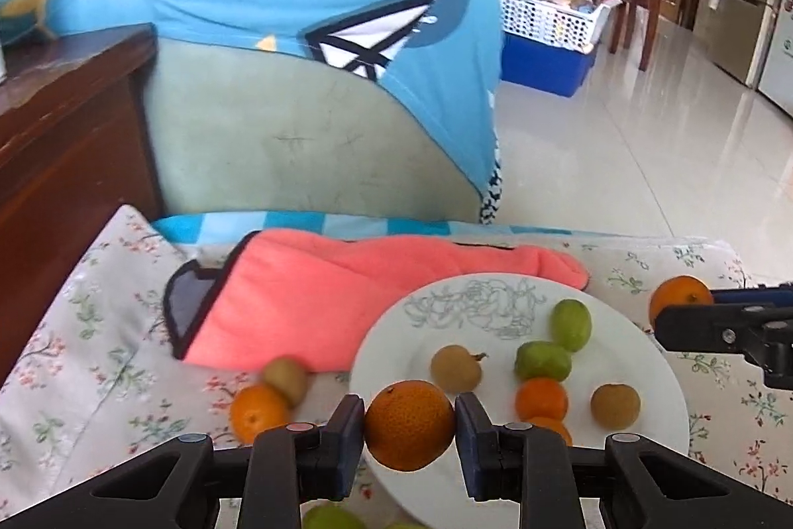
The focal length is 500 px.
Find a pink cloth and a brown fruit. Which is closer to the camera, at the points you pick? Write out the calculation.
Pink cloth: pixel (307, 306), depth ≈ 30.8 cm
Brown fruit: pixel (285, 378), depth ≈ 27.1 cm
Depths: 27.1 < 30.8
Closer to the camera: brown fruit
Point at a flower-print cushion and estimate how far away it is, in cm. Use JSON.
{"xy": [81, 331], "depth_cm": 27.8}
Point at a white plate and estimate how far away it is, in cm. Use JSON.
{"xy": [665, 392], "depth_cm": 28.1}
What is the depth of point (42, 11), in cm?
32.4
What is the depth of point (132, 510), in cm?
6.3
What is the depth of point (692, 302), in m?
0.185
